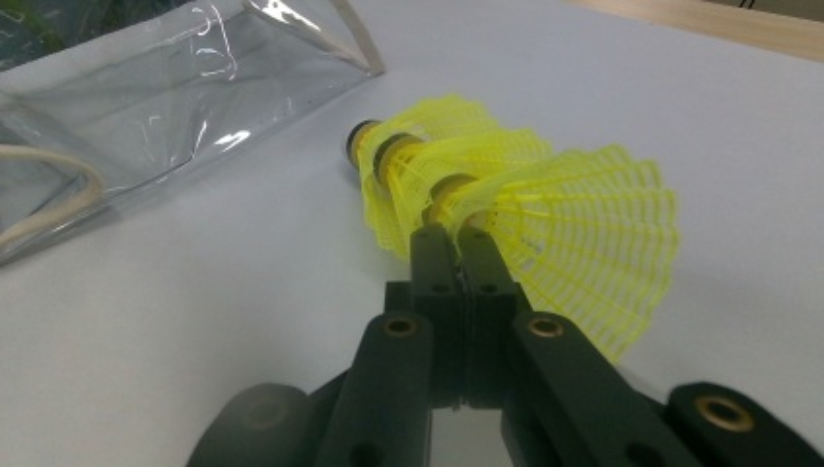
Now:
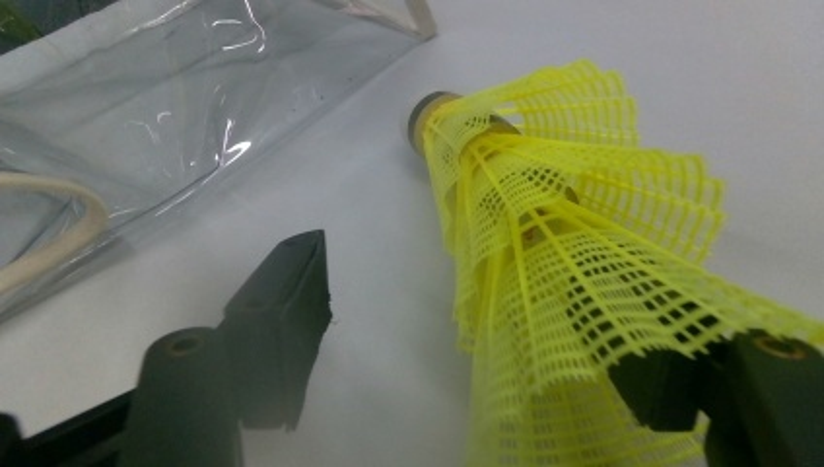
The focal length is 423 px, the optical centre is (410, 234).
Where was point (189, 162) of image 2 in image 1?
[171, 155]
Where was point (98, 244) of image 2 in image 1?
[94, 210]
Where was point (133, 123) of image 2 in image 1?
[133, 123]
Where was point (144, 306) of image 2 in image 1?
[123, 255]
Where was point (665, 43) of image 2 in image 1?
[547, 93]
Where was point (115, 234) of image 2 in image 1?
[107, 203]
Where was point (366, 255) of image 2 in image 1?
[289, 230]
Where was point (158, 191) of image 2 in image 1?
[145, 175]
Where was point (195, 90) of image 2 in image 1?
[187, 101]
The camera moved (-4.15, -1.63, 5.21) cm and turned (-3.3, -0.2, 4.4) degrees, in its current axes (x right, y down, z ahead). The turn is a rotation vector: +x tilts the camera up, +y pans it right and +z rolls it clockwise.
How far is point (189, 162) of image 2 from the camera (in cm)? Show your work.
Same point in image 1: (171, 155)
Lens distortion: small
Without the rotation = (171, 155) rotated by (3.3, 0.2, -4.4) degrees = (164, 148)
Parallax in x = 164 - 189 = -25 px
Pixels from centre = 164 - 410 = -246 px
Depth = (focal length · move right - pixels from centre · move ahead) / parallax = (423 · (-4.15) - (-246) · 5.21) / (-25) = (-1755.45 - (-1281.66)) / (-25) = -473.79 / (-25) = 19.0 cm
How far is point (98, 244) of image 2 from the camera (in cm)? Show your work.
Same point in image 1: (94, 210)
Lens distortion: small
Without the rotation = (94, 210) rotated by (3.3, 0.2, -4.4) degrees = (93, 210)
Parallax in y = 210 - 244 = -34 px
Pixels from centre = 210 - 234 = -24 px
Depth = (focal length · move down - pixels from centre · move ahead) / parallax = (423 · (-1.63) - (-24) · 5.21) / (-34) = (-689.49 - (-125.04)) / (-34) = -564.45 / (-34) = 16.6 cm
